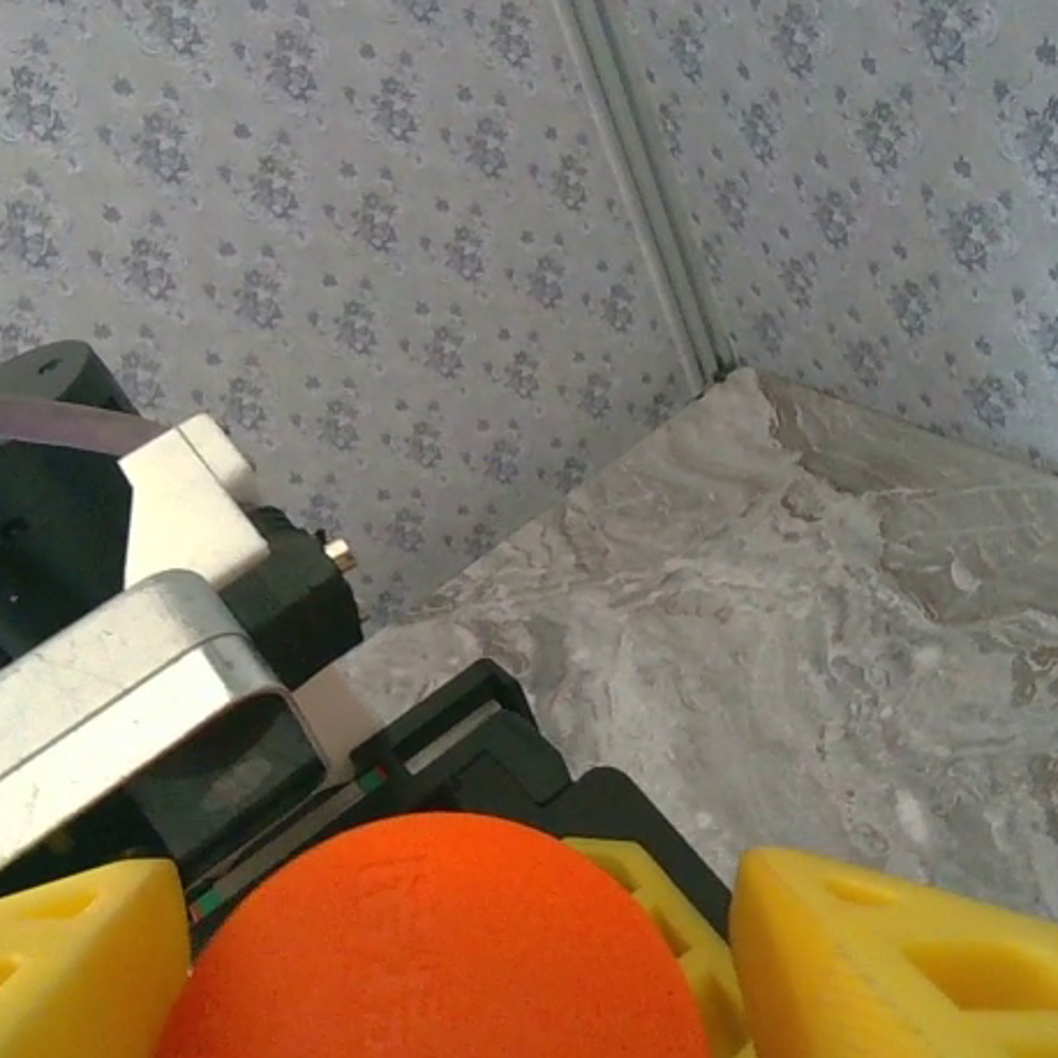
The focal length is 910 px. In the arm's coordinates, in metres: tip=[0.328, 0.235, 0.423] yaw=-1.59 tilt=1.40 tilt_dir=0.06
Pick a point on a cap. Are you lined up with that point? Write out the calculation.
Cap: at (428, 982)
Where the gripper would land if it went straight down: (459, 896)
Offset right in the picture ≈ 0.000 m
Offset up in the picture ≈ -0.013 m
Picture right, in the arm's axes = (cos(yaw), sin(yaw)) = (cos(-1.59), sin(-1.59)) = (-0.019, -1.000)
Picture up, in the arm's axes = (-sin(yaw), cos(yaw)) = (1.000, -0.019)
Move = offset right × picture right + offset up × picture up = 0.000 × (-0.019, -1.000) + (-0.013) × (1.000, -0.019) = (-0.013, 0.000) m
Goal = tip + move = (0.328, 0.235) + (-0.013, 0.000) = (0.315, 0.235) m
Distance to move = √((-0.013)² + 0.000²) = 0.013 m
Lined up (within 0.02 m)? 0.013 < 0.02, so yes
